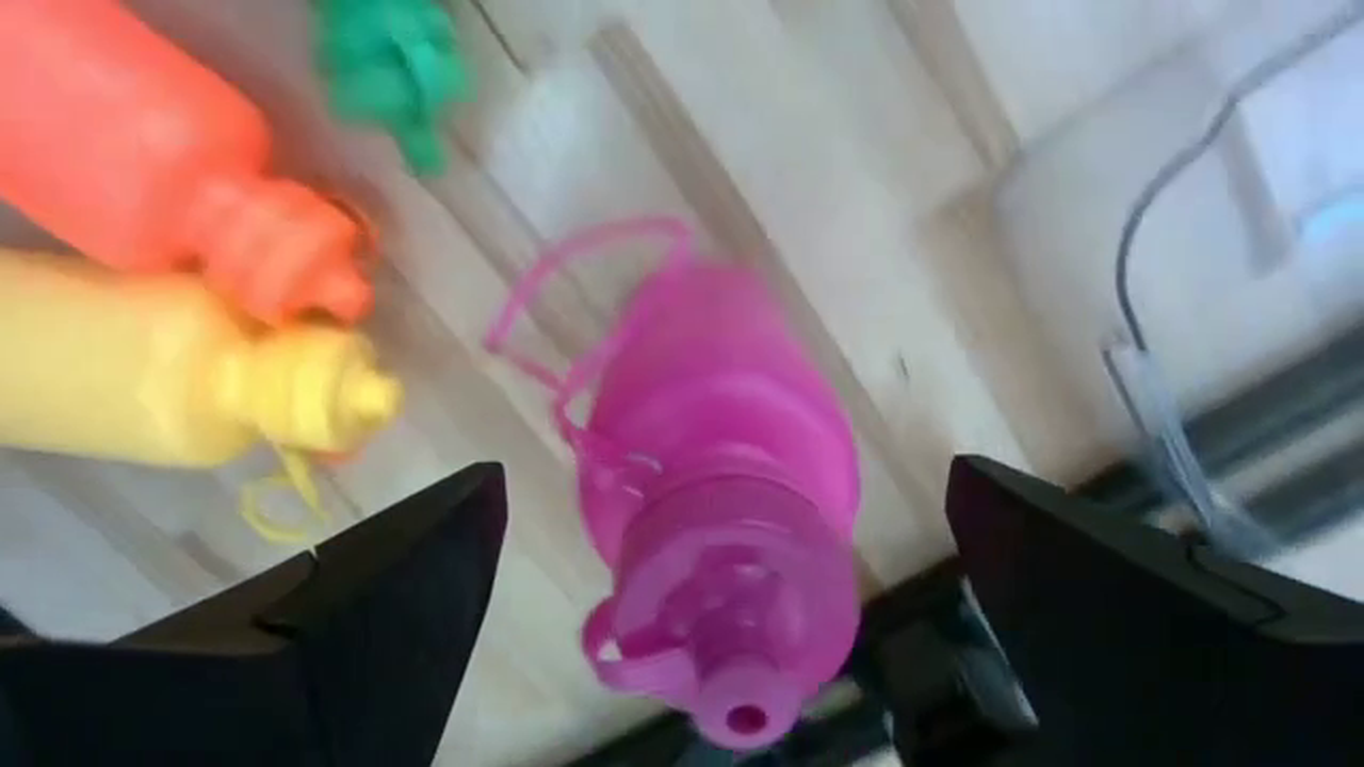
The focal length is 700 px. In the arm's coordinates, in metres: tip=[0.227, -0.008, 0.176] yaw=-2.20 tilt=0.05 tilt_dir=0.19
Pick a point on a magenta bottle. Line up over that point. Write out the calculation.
Magenta bottle: at (712, 444)
Spot straight below the gripper: (732, 381)
Gap right in the picture ≈ -0.005 m
Gap up in the picture ≈ -0.011 m
Picture right, in the arm's axes = (cos(yaw), sin(yaw)) = (cos(-2.20), sin(-2.20)) = (-0.589, -0.808)
Picture up, in the arm's axes = (-sin(yaw), cos(yaw)) = (0.808, -0.589)
Move = gap right · picture right + gap up · picture up = -0.005 · (-0.589, -0.808) + (-0.011) · (0.808, -0.589) = (-0.006, 0.011) m
Goal = tip + move = (0.227, -0.008) + (-0.006, 0.011) = (0.221, 0.003) m
Distance to move = √((-0.006)² + 0.011²) = 0.013 m
Already lined up (within 0.02 m)? 0.013 < 0.02, so yes
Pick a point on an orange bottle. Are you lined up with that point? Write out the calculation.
Orange bottle: at (135, 139)
Spot straight below the gripper: (732, 381)
Gap right in the picture ≈ -0.178 m
Gap up in the picture ≈ 0.055 m
Picture right, in the arm's axes = (cos(yaw), sin(yaw)) = (cos(-2.20), sin(-2.20)) = (-0.589, -0.808)
Picture up, in the arm's axes = (-sin(yaw), cos(yaw)) = (0.808, -0.589)
Move = gap right · picture right + gap up · picture up = -0.178 · (-0.589, -0.808) + 0.055 · (0.808, -0.589) = (0.149, 0.111) m
Goal = tip + move = (0.227, -0.008) + (0.149, 0.111) = (0.376, 0.103) m
Distance to move = √(0.149² + 0.111²) = 0.186 m
Lined up (within 0.02 m)? 0.186 ≥ 0.02, so no
